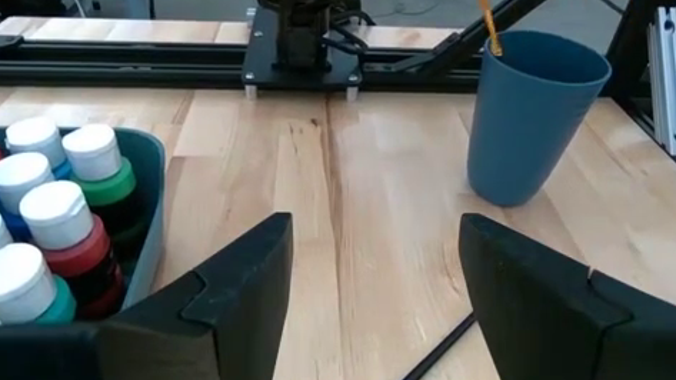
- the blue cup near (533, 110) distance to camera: 311 mm.
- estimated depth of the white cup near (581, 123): Not in the image.
